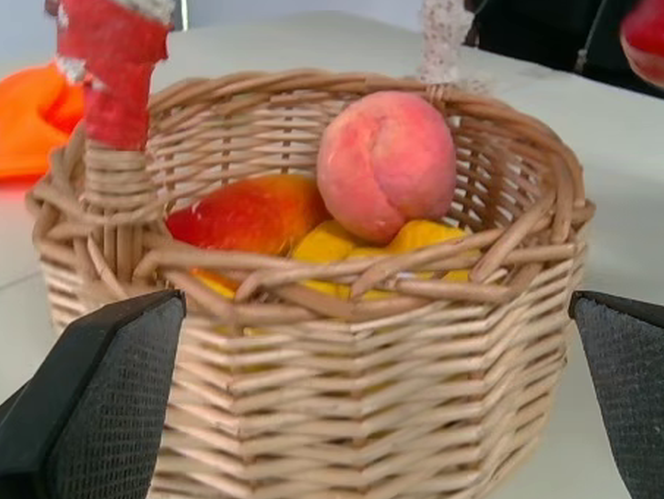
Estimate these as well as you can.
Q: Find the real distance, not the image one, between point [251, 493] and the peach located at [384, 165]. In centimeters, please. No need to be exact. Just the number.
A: 14
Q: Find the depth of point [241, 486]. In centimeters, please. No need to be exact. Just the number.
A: 16
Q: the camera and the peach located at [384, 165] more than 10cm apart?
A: yes
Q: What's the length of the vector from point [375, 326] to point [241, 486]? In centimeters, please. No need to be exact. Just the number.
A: 7
